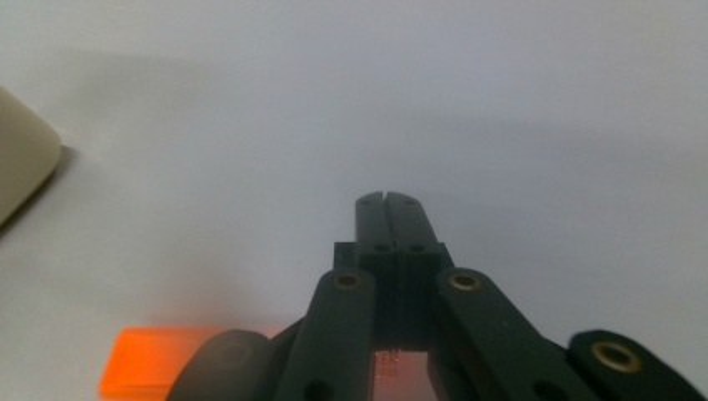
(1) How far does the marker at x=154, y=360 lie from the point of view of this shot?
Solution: 118 mm
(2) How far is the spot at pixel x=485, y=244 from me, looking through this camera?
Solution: 135 mm
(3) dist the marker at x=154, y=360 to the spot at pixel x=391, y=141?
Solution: 126 mm
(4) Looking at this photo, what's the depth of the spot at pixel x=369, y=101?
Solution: 183 mm
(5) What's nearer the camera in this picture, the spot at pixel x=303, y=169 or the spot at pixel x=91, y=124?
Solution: the spot at pixel x=303, y=169
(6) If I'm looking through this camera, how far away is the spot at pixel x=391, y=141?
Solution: 168 mm
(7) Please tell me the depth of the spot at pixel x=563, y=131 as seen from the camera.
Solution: 155 mm
